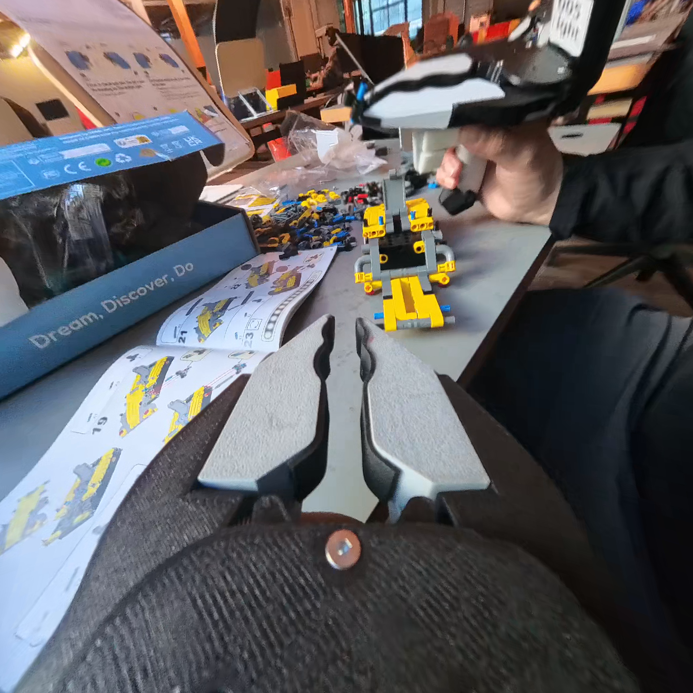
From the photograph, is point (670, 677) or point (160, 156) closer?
point (670, 677)

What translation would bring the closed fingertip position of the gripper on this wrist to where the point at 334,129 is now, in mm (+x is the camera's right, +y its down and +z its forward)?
(-22, -396, 400)

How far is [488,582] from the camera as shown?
0.151 ft

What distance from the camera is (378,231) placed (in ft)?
0.972

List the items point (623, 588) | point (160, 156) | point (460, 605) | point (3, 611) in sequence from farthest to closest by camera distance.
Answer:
point (160, 156) > point (623, 588) > point (3, 611) > point (460, 605)

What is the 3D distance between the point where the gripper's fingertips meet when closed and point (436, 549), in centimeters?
11.5

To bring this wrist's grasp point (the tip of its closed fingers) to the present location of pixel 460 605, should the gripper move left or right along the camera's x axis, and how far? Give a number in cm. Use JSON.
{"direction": "right", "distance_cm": 1.7}

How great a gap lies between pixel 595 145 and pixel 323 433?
0.661 m

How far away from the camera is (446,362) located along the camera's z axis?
19.8cm

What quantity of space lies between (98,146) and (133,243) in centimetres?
9.6

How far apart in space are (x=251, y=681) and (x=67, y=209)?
0.308 metres

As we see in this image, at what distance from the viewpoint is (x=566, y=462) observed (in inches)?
9.22

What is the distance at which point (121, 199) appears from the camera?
284 mm

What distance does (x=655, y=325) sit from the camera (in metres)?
0.283

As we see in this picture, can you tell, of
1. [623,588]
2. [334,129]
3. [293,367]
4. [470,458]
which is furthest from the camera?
[334,129]

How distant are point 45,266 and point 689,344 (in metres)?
0.541

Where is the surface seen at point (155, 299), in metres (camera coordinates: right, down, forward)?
(-0.200, -0.049, 0.306)

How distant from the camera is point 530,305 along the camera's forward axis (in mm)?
364

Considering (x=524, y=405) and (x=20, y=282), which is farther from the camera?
(x=524, y=405)

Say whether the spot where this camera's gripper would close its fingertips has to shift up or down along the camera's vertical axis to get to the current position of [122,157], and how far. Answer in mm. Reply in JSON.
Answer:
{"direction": "up", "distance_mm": 141}

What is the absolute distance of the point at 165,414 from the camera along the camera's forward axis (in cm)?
19.2

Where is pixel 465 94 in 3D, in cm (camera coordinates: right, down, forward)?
(8.6, -18.2, 20.9)

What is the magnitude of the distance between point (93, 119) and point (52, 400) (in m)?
0.423

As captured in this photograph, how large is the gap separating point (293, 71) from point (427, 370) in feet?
16.389

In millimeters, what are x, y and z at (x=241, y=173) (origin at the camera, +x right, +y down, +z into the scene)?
(-439, -723, 1214)

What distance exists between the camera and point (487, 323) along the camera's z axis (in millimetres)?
217
